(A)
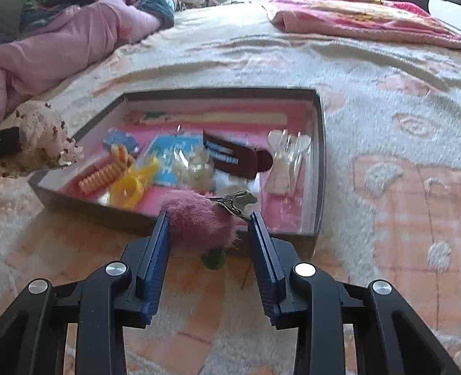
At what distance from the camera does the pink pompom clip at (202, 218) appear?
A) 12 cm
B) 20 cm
A)
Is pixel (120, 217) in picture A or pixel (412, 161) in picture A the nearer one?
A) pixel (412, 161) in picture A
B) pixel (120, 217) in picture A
B)
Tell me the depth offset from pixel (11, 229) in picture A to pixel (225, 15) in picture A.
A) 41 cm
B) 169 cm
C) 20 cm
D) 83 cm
D)
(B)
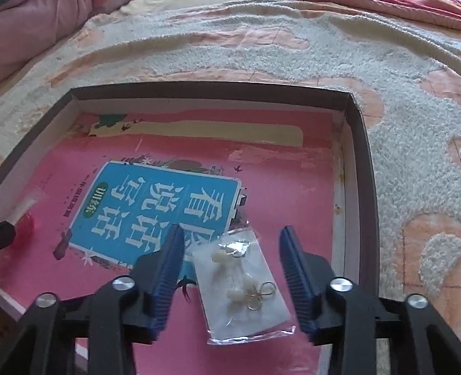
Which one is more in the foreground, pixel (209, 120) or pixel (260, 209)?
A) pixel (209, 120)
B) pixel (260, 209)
B)
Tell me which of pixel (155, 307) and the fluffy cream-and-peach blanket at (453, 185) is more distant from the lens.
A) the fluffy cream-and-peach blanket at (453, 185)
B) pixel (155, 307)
A)
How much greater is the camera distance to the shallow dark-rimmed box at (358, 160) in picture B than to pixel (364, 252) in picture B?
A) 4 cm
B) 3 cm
A)
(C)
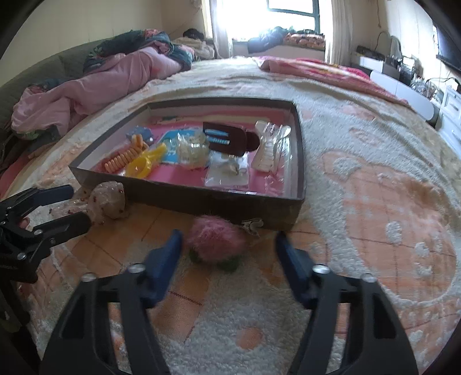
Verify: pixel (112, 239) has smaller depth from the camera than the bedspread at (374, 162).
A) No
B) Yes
B)
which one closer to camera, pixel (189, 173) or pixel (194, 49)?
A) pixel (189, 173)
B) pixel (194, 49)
A)
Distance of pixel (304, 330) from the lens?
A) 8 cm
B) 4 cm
A)
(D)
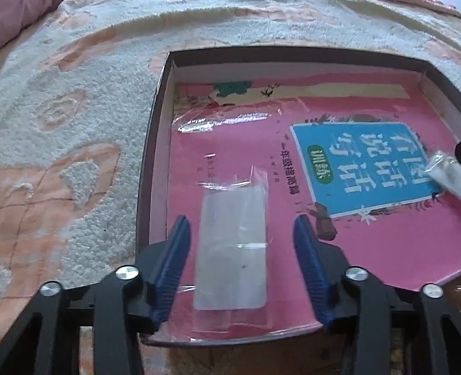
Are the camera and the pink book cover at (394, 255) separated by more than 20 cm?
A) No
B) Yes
A)
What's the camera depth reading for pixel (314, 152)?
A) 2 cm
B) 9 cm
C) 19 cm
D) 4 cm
C)
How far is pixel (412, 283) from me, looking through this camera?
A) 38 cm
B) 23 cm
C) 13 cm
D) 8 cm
C)
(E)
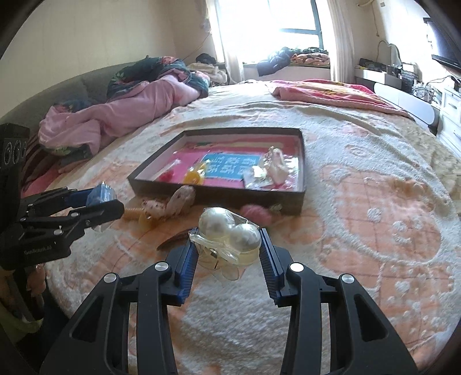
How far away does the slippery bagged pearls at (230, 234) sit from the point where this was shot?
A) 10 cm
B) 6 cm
A)
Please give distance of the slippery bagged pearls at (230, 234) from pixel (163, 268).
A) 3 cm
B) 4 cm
B)
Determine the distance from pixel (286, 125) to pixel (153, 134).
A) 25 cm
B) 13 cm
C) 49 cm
C)
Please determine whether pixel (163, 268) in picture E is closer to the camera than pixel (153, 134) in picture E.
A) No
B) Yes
B)
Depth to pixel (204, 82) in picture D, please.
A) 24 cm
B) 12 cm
A)
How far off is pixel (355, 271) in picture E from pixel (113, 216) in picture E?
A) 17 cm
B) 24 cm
B)
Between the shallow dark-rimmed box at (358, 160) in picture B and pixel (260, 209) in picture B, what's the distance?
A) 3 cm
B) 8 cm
B)
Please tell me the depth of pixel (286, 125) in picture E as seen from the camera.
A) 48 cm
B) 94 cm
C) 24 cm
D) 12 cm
A)
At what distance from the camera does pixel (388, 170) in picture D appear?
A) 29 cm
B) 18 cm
B)
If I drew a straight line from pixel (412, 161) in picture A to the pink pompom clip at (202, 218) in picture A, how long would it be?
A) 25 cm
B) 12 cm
A)
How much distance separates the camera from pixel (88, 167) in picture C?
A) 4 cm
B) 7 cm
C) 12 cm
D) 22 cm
D)
